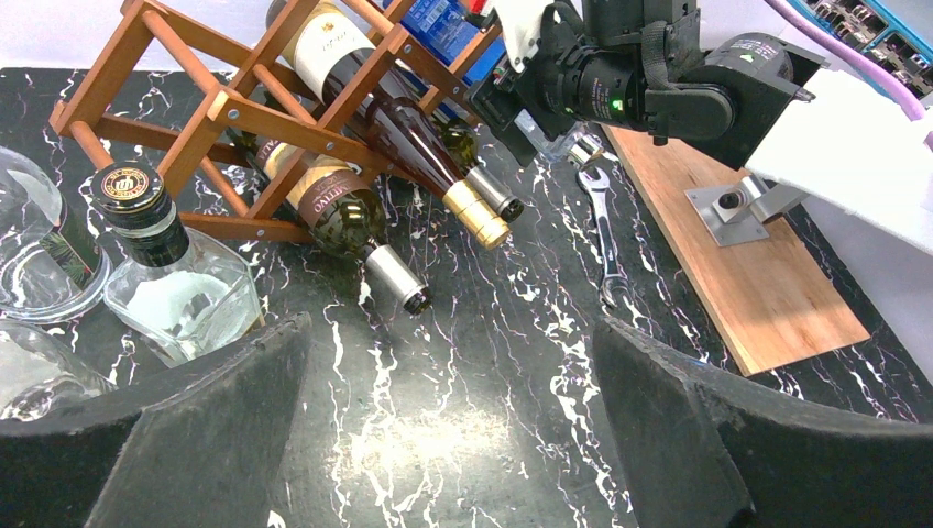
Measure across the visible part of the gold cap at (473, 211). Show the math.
Real size ≈ 6.6 cm
Edges: (451, 188), (502, 242)
Apparent size = √((502 - 451)² + (242 - 188)²) = 74 px
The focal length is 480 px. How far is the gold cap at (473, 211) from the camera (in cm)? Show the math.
Distance from the camera = focal length · real size / apparent size = 480 · 6.6 / 74 = 42.8 cm
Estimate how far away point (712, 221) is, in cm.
67.7
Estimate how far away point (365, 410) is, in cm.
45.9
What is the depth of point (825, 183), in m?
0.29
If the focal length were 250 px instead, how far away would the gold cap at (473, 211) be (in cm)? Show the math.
Distance from the camera = focal length · real size / apparent size = 250 · 6.6 / 74 = 22.3 cm
